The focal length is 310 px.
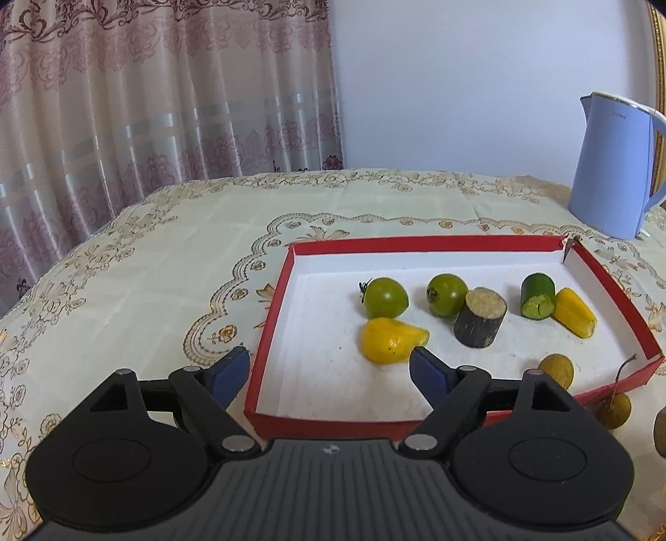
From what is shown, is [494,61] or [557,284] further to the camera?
[494,61]

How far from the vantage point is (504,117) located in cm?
91.7

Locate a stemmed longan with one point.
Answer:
(614, 410)

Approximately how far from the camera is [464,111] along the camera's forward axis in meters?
0.975

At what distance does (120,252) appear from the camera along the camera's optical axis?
0.398m

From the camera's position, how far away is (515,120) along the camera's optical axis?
90.2 centimetres

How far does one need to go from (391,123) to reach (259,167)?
1.843 ft

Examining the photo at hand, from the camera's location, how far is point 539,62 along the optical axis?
2.395 feet

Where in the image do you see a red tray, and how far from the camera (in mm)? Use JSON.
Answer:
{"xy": [425, 241], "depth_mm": 292}

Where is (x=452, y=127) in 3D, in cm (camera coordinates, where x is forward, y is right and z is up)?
(103.1, 46.6, 57.0)

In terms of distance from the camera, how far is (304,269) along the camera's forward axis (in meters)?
0.307

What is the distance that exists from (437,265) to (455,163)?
0.994 meters

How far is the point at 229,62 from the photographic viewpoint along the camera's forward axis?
0.759 metres

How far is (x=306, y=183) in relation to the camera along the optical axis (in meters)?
0.553

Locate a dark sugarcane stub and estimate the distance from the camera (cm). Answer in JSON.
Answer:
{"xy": [481, 318], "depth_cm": 19.6}

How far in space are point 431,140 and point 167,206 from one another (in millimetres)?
993

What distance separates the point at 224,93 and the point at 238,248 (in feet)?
2.318

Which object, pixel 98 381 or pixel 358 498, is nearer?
pixel 358 498

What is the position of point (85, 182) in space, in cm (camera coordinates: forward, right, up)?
(57.1, -61.0, 23.6)

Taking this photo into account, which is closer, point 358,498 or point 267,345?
point 358,498
